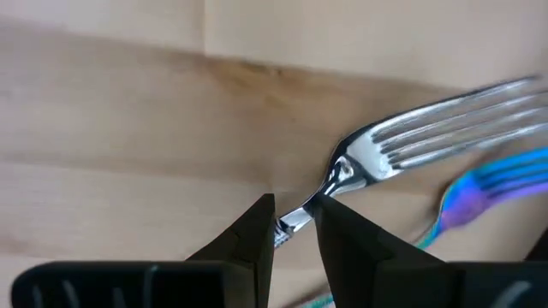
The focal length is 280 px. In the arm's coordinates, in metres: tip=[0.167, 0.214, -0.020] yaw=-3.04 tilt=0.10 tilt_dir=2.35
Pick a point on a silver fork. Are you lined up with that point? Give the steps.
Silver fork: pixel (411, 136)
Where the gripper would land: (298, 202)
Offset right in the picture ≈ 0.037 m
Offset up in the picture ≈ 0.028 m
Picture right, in the arm's axes = (cos(yaw), sin(yaw)) = (cos(-3.04), sin(-3.04)) = (-0.995, -0.101)
Picture up, in the arm's axes = (-sin(yaw), cos(yaw)) = (0.101, -0.995)
Move = offset right * picture right + offset up * picture up = 0.037 * (-0.995, -0.101) + 0.028 * (0.101, -0.995) = (-0.034, -0.032) m
Target = tip + move = (0.167, 0.214) + (-0.034, -0.032) = (0.133, 0.182) m
Distance to move = sqrt((-0.034)^2 + (-0.032)^2) = 0.047 m
Lined up (within 0.02 m)? 0.047 >= 0.02, so no
